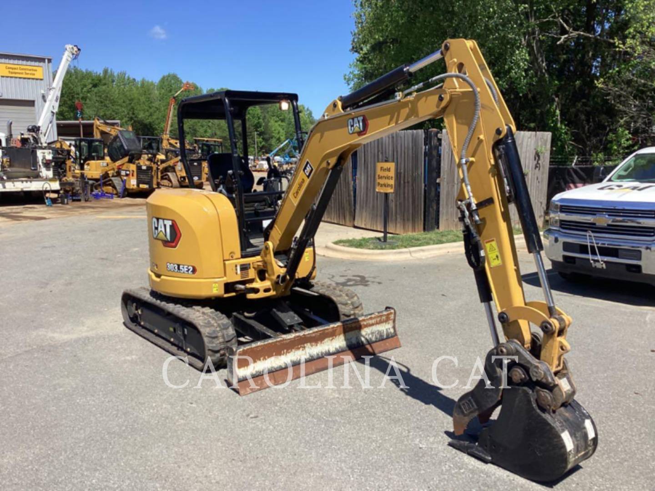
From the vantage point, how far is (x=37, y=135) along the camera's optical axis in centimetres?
2473

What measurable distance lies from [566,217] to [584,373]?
3756 millimetres

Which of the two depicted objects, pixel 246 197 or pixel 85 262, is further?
pixel 85 262

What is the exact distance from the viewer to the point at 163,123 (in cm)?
6106

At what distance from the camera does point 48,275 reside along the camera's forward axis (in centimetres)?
960

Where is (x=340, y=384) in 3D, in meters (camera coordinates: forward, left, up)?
(4.93, -0.11, -1.27)

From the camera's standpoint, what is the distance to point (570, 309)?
7.39 metres

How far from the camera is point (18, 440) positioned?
4008mm

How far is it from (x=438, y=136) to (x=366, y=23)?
13.6m

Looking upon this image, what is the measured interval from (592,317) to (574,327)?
66 centimetres

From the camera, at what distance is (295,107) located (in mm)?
6020

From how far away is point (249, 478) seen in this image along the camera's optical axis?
3502 mm

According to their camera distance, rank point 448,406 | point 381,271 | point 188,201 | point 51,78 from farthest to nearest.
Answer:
point 51,78 → point 381,271 → point 188,201 → point 448,406

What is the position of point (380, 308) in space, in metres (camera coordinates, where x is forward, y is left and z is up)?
(7.38, -0.73, -0.86)

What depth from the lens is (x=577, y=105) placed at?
21.0m

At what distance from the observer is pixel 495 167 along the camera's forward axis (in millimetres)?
3646

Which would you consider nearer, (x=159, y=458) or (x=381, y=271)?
(x=159, y=458)

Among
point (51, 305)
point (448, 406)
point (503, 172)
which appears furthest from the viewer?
point (51, 305)

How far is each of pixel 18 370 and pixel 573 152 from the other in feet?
67.9

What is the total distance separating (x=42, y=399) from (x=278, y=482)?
98.1 inches

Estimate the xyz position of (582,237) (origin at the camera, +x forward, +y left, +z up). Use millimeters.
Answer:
(8055, -3815, 119)

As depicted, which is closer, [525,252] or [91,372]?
[91,372]

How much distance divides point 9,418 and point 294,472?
2484mm
